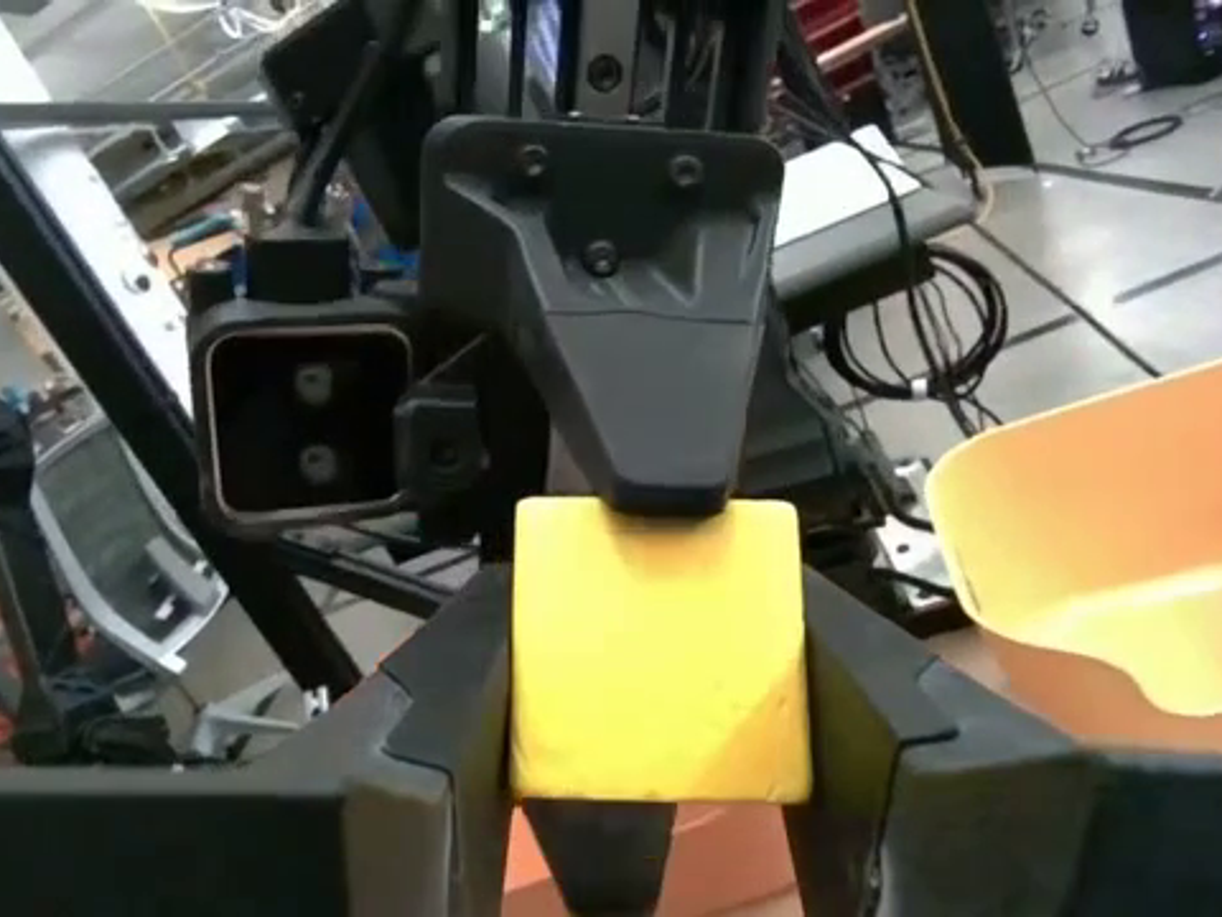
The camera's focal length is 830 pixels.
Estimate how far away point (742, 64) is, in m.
0.153
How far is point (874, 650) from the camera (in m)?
0.078
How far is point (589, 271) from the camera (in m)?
0.127
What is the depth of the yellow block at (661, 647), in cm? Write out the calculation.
Real size ≈ 2.8 cm
Opposite edges: (661, 531), (661, 801)
Size in pixels = 801 − 531 = 270 px
Distance from the camera = focal length × real size / size in pixels = 830 × 2.8 / 270 = 8.6 cm
